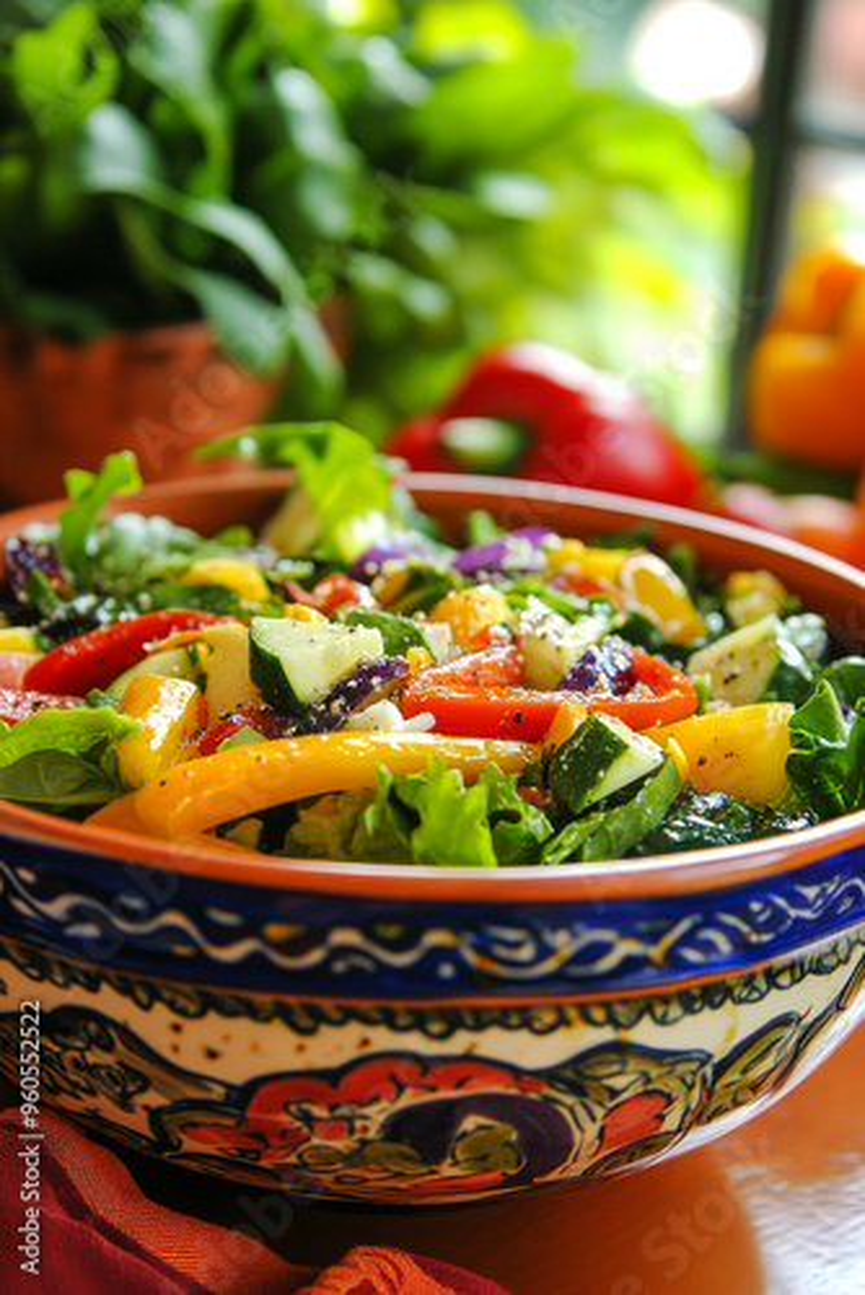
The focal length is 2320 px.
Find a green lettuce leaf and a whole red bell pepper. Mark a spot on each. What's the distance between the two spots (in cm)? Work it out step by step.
Green lettuce leaf: at (325, 480), depth ≈ 61.8 cm
Whole red bell pepper: at (560, 428), depth ≈ 84.4 cm
Offset across the image ≈ 8.3 cm
Depth offset = 84.4 - 61.8 = 22.6 cm
Distance = √(offset across the image² + depth offset²) = √(8.3² + 22.6²) = 24.1 cm
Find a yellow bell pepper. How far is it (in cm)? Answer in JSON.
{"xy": [293, 775], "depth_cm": 45.1}
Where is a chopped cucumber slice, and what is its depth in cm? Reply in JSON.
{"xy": [304, 659], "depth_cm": 48.3}
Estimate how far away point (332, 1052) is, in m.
0.42
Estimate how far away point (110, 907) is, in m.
0.42
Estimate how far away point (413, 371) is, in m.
0.94
